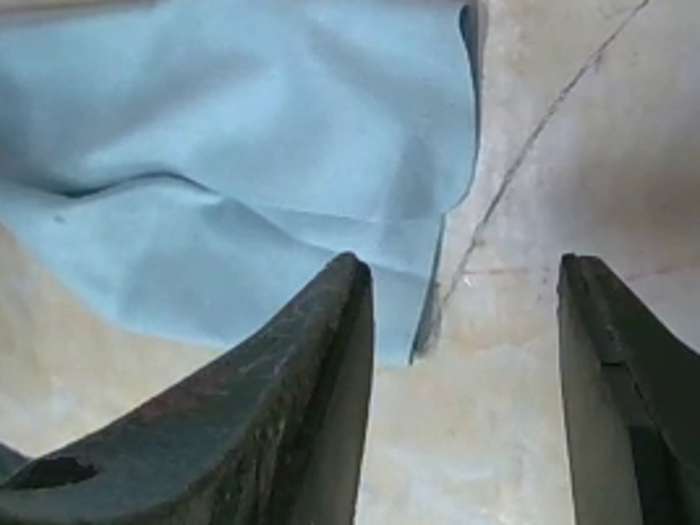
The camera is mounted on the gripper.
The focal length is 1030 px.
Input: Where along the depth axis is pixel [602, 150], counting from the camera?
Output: Approximately 15.3 centimeters.
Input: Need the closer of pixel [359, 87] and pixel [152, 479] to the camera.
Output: I'd say pixel [152, 479].
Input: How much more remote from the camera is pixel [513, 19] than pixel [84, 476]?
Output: About 8.0 centimeters further away.
